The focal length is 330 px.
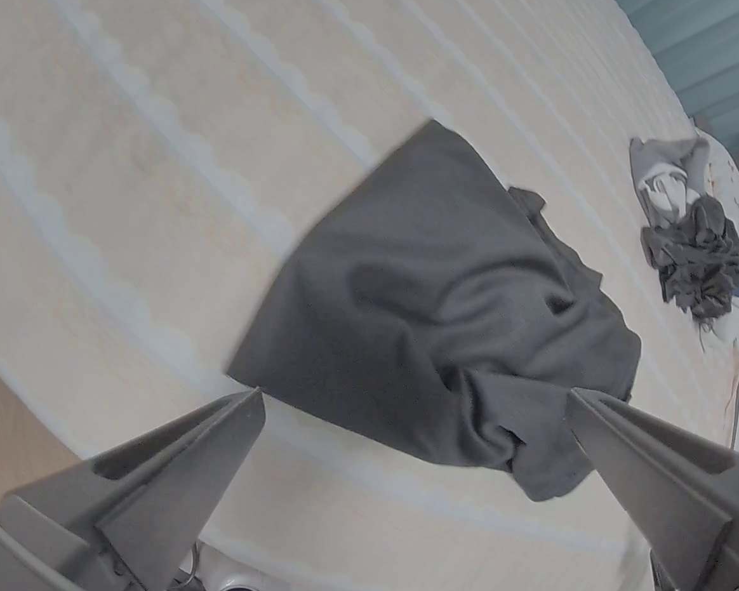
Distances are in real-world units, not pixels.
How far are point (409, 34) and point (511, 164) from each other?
5.57 inches

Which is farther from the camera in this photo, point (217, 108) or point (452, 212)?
point (452, 212)

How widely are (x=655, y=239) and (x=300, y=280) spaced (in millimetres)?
453

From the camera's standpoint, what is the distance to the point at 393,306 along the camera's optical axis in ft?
0.591

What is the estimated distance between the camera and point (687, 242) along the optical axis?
339 millimetres

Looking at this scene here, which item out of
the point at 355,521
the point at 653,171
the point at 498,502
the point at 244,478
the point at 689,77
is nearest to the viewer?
the point at 244,478

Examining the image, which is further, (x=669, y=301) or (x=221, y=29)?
(x=669, y=301)

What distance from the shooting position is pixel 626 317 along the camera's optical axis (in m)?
0.319

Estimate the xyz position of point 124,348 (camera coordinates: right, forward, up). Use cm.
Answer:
(-11.1, 13.5, -2.8)

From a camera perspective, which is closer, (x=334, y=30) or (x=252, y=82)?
(x=252, y=82)

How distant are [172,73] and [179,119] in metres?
0.031

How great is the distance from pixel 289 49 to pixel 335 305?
0.540 ft

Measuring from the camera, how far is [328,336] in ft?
0.545

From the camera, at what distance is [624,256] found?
33.0cm

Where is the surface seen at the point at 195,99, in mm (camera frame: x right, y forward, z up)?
(-99, 151, 102)

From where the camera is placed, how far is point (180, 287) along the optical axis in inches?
5.78

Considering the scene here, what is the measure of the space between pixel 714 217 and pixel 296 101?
0.564 metres

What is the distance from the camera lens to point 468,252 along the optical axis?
0.625 feet

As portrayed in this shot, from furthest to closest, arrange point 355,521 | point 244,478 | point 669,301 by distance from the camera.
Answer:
point 669,301 → point 355,521 → point 244,478

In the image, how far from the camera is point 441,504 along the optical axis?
0.647 ft

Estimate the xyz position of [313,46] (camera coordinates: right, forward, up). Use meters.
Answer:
(-0.042, 0.182, 0.163)

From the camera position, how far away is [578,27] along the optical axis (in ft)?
1.245

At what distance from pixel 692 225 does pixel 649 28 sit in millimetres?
1254
